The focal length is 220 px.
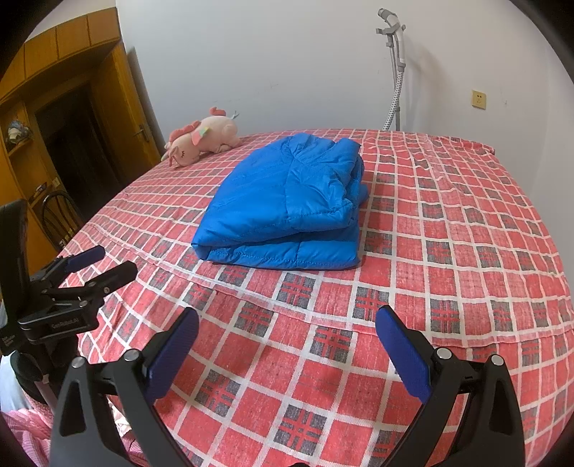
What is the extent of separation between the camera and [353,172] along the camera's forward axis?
0.988 ft

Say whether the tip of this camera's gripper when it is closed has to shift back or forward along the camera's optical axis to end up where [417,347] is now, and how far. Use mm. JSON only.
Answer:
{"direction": "back", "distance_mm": 56}

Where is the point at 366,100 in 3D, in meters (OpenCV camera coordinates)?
(0.405, -0.734, 0.887)

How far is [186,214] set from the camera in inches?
18.00

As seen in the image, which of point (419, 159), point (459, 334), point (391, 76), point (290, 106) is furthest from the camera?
point (290, 106)

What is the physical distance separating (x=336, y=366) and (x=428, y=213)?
295 millimetres

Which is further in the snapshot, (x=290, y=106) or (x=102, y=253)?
(x=290, y=106)

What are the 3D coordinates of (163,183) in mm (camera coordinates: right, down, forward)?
(-437, -217, 669)

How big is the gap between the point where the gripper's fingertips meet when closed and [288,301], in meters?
0.133

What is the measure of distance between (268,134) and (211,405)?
0.903 meters

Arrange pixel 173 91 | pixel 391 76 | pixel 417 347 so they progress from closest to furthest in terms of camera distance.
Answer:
1. pixel 417 347
2. pixel 391 76
3. pixel 173 91

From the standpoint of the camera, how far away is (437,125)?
0.816 metres

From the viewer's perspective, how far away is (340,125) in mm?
1048

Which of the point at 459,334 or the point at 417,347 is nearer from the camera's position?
the point at 417,347

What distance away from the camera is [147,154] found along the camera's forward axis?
5.347 ft

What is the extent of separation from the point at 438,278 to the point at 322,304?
157 mm

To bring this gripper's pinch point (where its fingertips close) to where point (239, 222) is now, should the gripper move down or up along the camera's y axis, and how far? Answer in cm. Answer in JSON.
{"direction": "up", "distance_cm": 6.3}

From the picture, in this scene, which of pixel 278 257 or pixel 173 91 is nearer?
pixel 278 257

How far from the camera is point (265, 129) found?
1249 mm

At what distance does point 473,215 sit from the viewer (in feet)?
0.955

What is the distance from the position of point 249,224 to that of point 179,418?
0.795 feet

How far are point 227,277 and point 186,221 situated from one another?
209 millimetres

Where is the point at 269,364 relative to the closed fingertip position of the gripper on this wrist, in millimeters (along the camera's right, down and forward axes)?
(-19, 88, 76)

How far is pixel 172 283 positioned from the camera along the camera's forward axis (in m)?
0.307

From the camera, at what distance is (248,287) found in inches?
11.13

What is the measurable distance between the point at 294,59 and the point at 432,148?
0.871 m

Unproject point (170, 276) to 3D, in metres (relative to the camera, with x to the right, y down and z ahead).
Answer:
(-0.188, 0.050, 0.320)
